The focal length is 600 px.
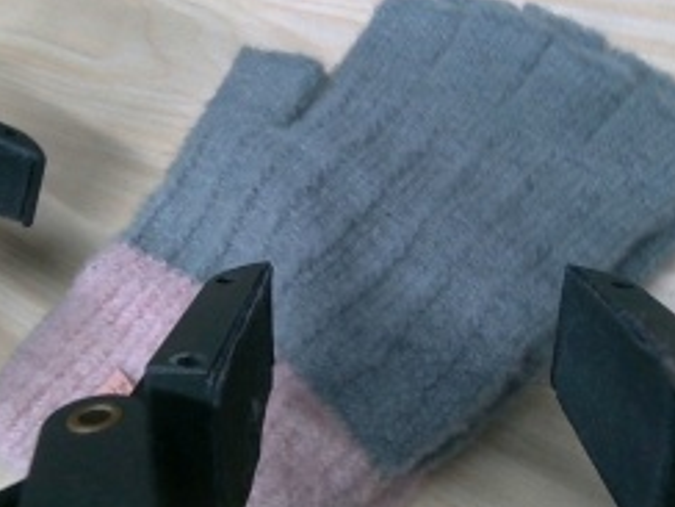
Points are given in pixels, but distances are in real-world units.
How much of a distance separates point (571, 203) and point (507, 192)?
0.047ft

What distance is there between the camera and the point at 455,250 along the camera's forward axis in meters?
0.136

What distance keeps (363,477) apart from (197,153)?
92mm

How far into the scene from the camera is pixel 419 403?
0.125 meters

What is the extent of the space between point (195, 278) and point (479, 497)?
0.082 metres

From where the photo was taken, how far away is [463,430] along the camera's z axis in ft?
0.406

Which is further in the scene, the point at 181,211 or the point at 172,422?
the point at 181,211

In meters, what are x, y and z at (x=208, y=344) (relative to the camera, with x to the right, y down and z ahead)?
(-0.016, 0.011, 0.075)

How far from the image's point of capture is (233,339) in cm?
7.7

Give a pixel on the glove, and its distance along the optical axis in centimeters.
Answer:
(463, 192), 14.2 centimeters

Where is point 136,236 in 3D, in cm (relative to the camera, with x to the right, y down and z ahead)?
(-5.1, -0.4, 15.6)

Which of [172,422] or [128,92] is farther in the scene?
[128,92]

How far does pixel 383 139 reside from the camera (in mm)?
154

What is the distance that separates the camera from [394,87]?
0.160 metres

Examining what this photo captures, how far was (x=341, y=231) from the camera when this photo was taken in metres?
0.146

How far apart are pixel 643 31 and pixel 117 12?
17.8 cm

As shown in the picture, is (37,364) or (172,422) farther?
(37,364)

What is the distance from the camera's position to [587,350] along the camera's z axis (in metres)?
0.087
